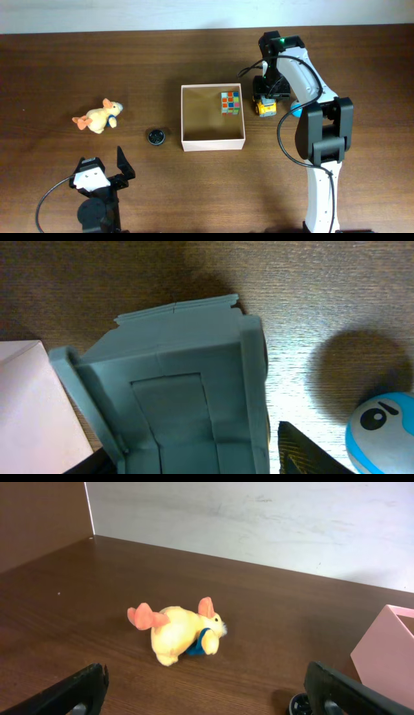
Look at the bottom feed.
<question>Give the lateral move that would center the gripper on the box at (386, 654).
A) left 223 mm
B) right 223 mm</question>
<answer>B) right 223 mm</answer>
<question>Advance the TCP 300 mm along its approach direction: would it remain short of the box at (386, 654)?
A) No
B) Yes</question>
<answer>A) No</answer>
